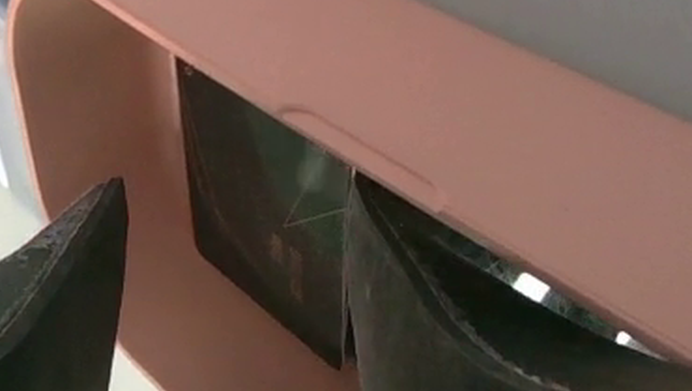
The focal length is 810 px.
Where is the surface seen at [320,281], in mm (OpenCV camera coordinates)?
(-6, 18, 175)

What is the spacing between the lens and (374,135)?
0.108 m

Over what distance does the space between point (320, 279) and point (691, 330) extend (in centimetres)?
9.3

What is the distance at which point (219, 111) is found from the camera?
168 mm

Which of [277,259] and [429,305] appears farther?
[277,259]

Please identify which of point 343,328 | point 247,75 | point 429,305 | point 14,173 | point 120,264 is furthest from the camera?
point 14,173

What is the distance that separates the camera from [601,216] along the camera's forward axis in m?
0.101

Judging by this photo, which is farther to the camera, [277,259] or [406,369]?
[277,259]

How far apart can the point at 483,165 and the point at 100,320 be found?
0.194ft

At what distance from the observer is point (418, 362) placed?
0.316 ft

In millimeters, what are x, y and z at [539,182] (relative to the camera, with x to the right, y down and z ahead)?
(23, -2, 104)

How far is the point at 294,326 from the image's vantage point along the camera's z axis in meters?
0.190

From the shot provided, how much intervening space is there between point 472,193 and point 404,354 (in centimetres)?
2.1

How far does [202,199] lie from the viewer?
0.627ft

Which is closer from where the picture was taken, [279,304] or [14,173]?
[279,304]

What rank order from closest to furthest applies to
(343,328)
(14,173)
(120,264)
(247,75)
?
1. (247,75)
2. (120,264)
3. (343,328)
4. (14,173)

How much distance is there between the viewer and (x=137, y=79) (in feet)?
0.587

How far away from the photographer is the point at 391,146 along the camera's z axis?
106 mm

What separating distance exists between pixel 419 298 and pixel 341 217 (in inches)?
2.48

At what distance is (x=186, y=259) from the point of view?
20.3 centimetres

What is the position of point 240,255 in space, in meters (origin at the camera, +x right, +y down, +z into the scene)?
(-0.025, 0.014, 0.191)
